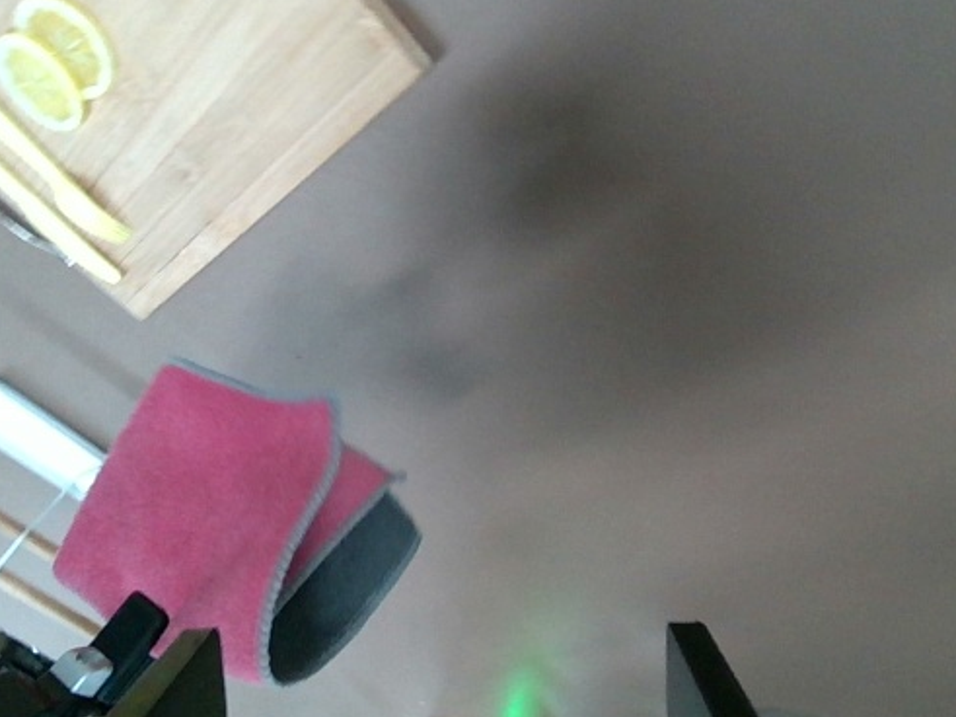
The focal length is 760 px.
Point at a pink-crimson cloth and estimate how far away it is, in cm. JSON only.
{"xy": [226, 490], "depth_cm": 34.6}
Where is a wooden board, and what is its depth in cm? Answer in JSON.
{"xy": [261, 51], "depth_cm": 39.7}
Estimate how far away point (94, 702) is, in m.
0.338
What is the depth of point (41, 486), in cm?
83.1
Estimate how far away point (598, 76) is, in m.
0.371
